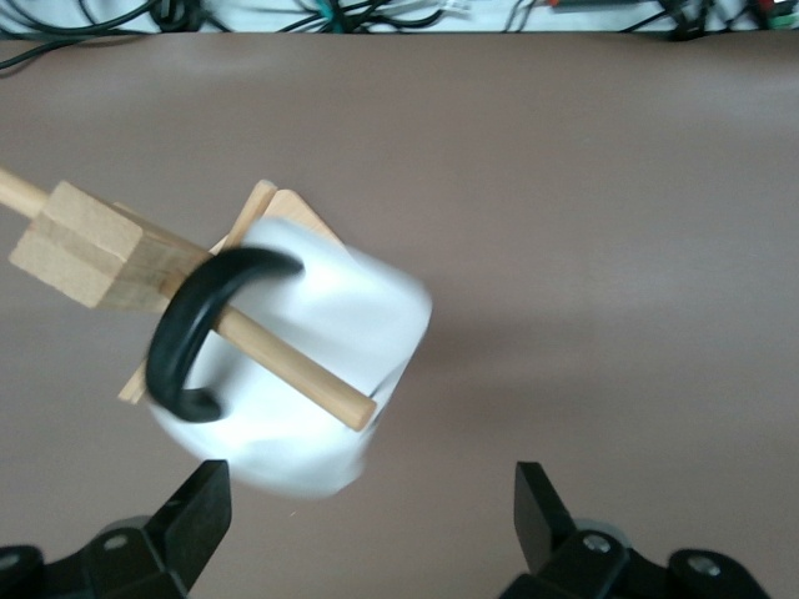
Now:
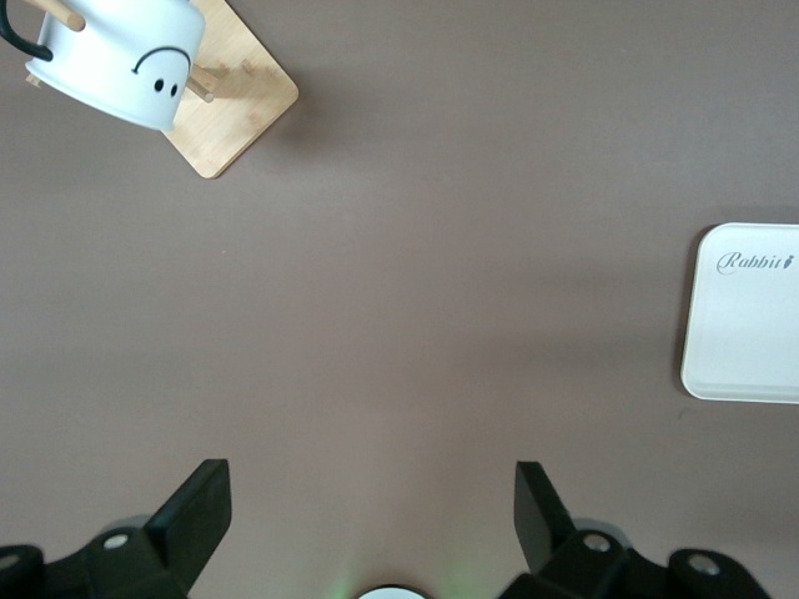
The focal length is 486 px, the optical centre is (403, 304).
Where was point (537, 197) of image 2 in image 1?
[681, 418]
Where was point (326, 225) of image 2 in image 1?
[433, 469]
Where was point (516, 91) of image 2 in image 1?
[646, 300]
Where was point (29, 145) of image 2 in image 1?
[17, 385]
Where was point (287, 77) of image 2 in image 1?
hidden
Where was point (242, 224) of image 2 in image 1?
hidden
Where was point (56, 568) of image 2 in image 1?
on the gripper
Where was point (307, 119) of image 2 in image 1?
hidden
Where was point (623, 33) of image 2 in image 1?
[748, 237]
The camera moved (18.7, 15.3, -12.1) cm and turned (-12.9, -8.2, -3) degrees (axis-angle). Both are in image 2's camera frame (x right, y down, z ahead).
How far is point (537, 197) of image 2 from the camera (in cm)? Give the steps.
Same point in image 1: (681, 418)
Lens distortion: small
With the camera's turn undone = (681, 418) rotated by (12.9, 8.2, 3) degrees = (767, 329)
Disparity in x = 767 - 537 = 230 px
Pixels from centre = 767 - 403 = 364 px
Depth = (focal length * move right - pixels from centre * move ahead) / disparity = (486 * 18.7 - 364 * (-12.1)) / 230 = (9088.2 - (-4404.4)) / 230 = 13492.6 / 230 = 58.7 cm
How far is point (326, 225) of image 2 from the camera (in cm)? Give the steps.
Same point in image 1: (433, 469)
Lens distortion: small
With the camera's turn undone = (433, 469) rotated by (12.9, 8.2, 3) degrees = (495, 359)
Disparity in x = 495 - 326 = 169 px
Pixels from centre = 495 - 403 = 92 px
Depth = (focal length * move right - pixels from centre * move ahead) / disparity = (486 * 18.7 - 92 * (-12.1)) / 169 = (9088.2 - (-1113.2)) / 169 = 10201.4 / 169 = 60.4 cm
